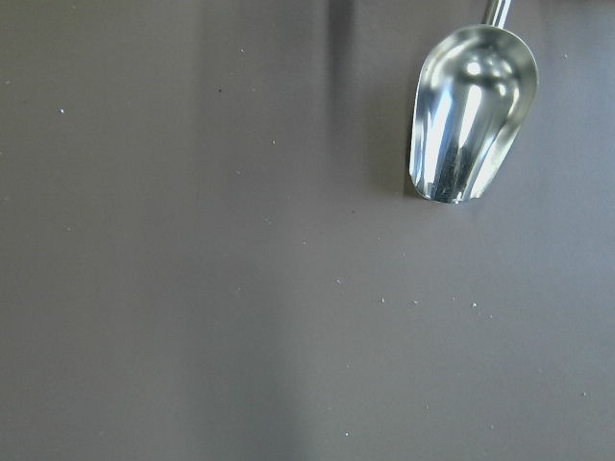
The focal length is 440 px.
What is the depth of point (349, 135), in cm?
40.3
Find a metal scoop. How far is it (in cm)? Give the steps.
Pixel: (479, 76)
Edge pixels: (423, 195), (504, 29)
Size in pixels = sqrt((504 - 423)**2 + (195 - 29)**2) = 185 px
Actual size ~ 14.8 cm
Depth = focal length * actual size / size in pixels = 440 * 14.8 / 185 = 35.2 cm
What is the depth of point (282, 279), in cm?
39.5
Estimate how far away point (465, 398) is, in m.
0.385
